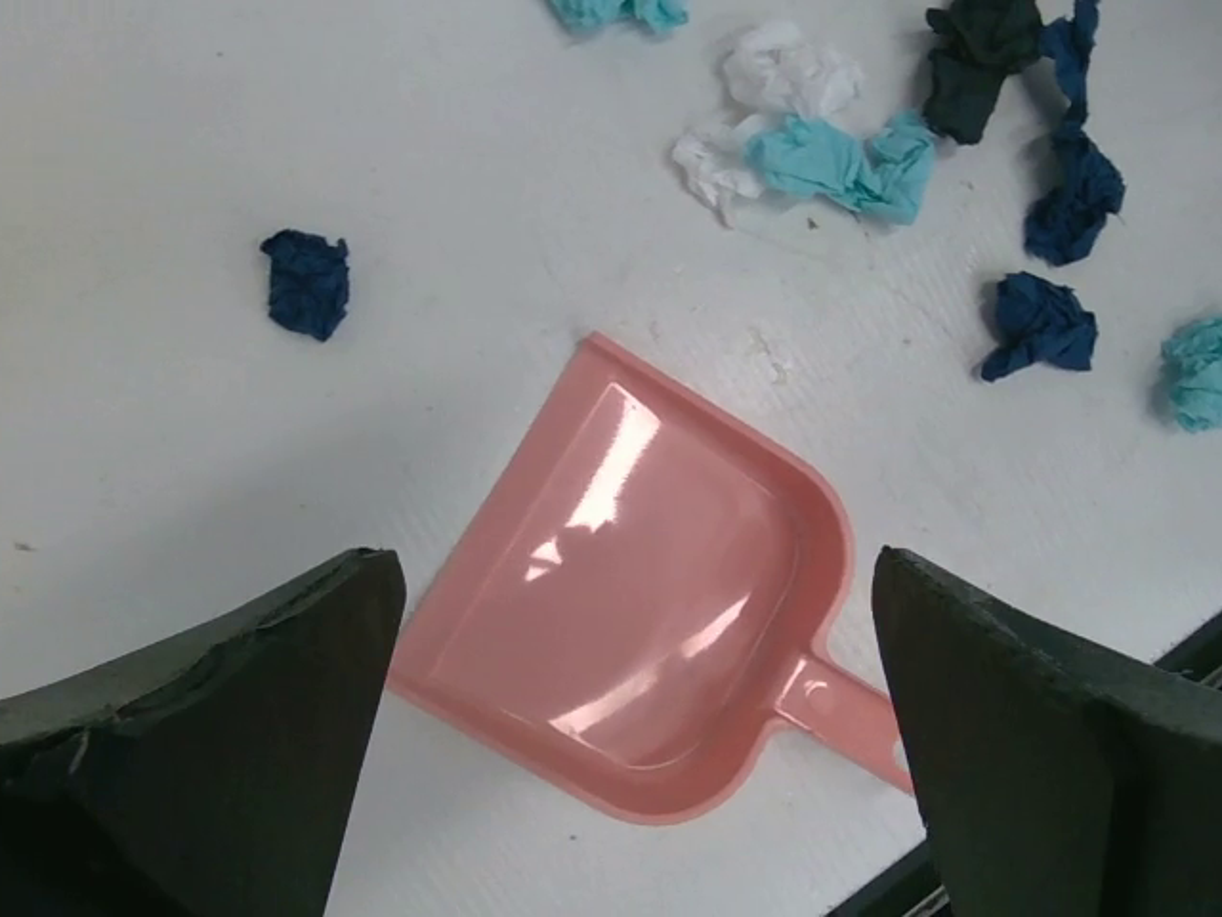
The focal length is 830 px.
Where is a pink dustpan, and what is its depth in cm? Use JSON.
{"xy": [613, 640], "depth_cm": 30.9}
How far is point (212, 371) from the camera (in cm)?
28.8
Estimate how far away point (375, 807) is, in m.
0.292
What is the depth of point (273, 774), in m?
0.102
